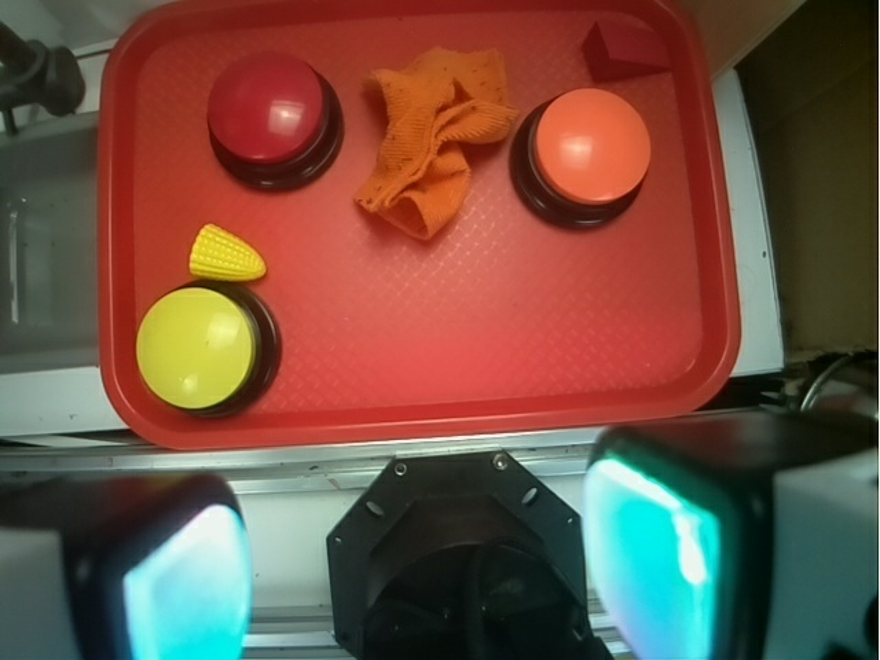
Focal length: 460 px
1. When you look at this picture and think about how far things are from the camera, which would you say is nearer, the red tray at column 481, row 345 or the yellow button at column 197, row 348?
It looks like the yellow button is nearer.
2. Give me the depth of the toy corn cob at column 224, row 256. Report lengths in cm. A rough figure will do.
It's about 27 cm away.
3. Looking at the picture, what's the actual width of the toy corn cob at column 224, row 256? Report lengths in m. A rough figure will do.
0.03 m, roughly.
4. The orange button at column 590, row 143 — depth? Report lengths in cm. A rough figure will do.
Estimated at 26 cm.
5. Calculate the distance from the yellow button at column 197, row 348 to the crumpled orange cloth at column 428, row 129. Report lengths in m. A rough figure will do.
About 0.17 m apart.
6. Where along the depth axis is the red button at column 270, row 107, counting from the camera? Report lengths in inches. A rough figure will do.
Maybe 10 in.
